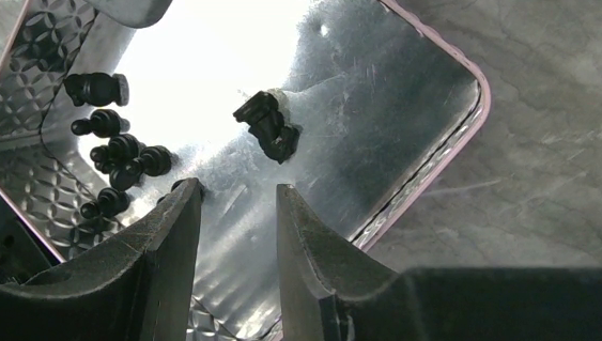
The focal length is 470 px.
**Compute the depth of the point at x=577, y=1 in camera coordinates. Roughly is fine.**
Approx. 17 centimetres

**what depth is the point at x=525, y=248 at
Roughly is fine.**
Approx. 20 centimetres

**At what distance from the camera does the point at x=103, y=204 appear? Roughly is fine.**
Approx. 24 centimetres

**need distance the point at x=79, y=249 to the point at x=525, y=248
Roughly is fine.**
Approx. 20 centimetres

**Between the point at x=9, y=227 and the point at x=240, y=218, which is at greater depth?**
The point at x=9, y=227

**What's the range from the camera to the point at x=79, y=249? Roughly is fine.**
Approx. 22 centimetres

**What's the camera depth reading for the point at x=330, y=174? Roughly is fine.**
Approx. 21 centimetres

